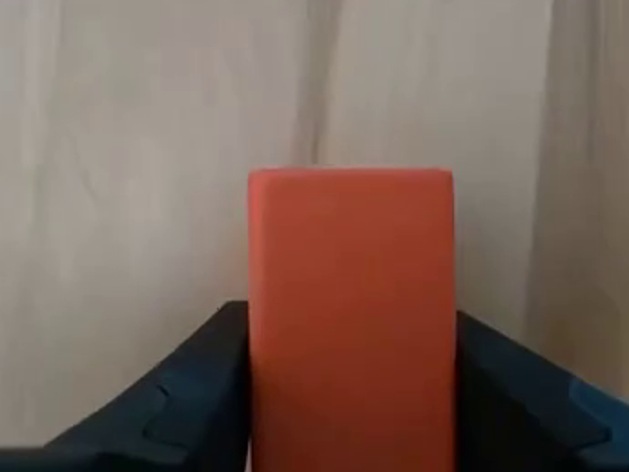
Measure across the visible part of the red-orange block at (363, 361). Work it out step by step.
Real size ≈ 2.8 cm
Opposite edges: (250, 363), (455, 361)
Size in pixels = sqrt((455 - 250)^2 + (363 - 361)^2) = 205 px
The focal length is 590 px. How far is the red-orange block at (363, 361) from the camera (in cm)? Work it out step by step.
Depth = focal length * real size / size in pixels = 590 * 2.8 / 205 = 8.1 cm
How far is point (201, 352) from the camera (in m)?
0.083
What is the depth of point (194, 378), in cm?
7.5
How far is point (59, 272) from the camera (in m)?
0.108
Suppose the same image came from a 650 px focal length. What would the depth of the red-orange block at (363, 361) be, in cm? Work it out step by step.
Depth = focal length * real size / size in pixels = 650 * 2.8 / 205 = 8.9 cm
